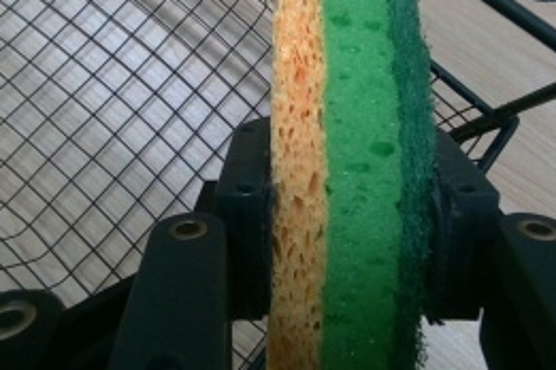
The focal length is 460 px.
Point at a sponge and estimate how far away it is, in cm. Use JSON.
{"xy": [352, 107], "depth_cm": 7.7}
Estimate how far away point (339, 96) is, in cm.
7.7
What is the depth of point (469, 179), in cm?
7.7
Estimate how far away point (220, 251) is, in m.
0.066
